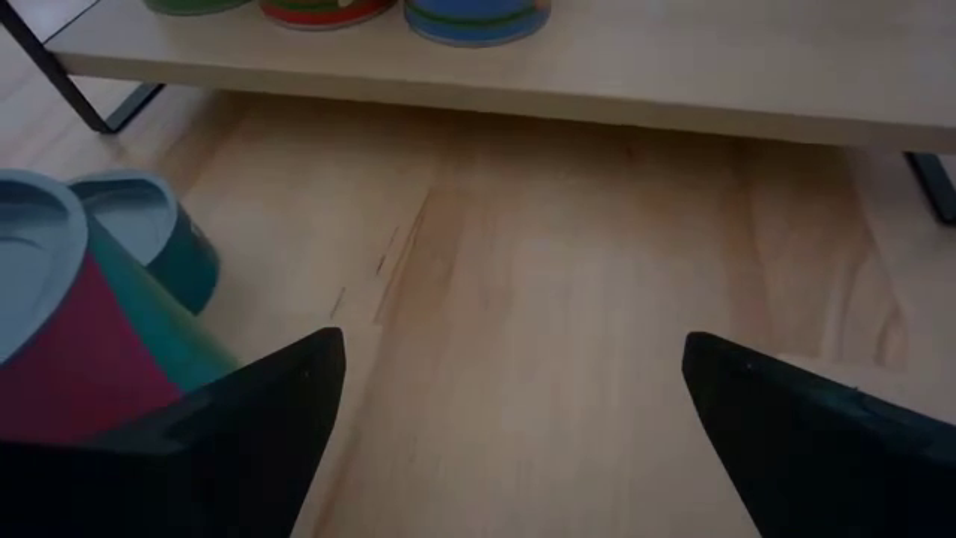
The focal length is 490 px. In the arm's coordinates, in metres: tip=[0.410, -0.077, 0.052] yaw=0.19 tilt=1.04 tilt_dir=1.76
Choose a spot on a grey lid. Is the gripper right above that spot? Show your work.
Grey lid: at (41, 209)
Spot straight below the gripper: (515, 445)
Gap right in the image ≈ -0.108 m
Gap up in the image ≈ 0.024 m
Image right, in the arm's axes = (cos(yaw), sin(yaw)) = (cos(0.19), sin(0.19)) = (0.982, 0.189)
Image up, in the arm's axes = (-sin(yaw), cos(yaw)) = (-0.189, 0.982)
Move = gap right * image right + gap up * image up = -0.108 * (0.982, 0.189) + 0.024 * (-0.189, 0.982) = (-0.111, 0.003) m
Goal = tip + move = (0.410, -0.077) + (-0.111, 0.003) = (0.299, -0.074) m
Length of the move = sqrt((-0.111)^2 + 0.003^2) = 0.111 m
Lined up (within 0.02 m)? 0.111 >= 0.02, so no
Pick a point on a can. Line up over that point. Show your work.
Can: at (127, 196)
Spot straight below the gripper: (515, 445)
Gap right in the image ≈ -0.143 m
Gap up in the image ≈ 0.082 m
Image right, in the arm's axes = (cos(yaw), sin(yaw)) = (cos(0.19), sin(0.19)) = (0.982, 0.189)
Image up, in the arm's axes = (-sin(yaw), cos(yaw)) = (-0.189, 0.982)
Move = gap right * image right + gap up * image up = -0.143 * (0.982, 0.189) + 0.082 * (-0.189, 0.982) = (-0.156, 0.053) m
Goal = tip + move = (0.410, -0.077) + (-0.156, 0.053) = (0.254, -0.024) m
Length of the move = sqrt((-0.156)^2 + 0.053^2) = 0.165 m
Lined up before the move (within 0.02 m)? 0.165 >= 0.02, so no
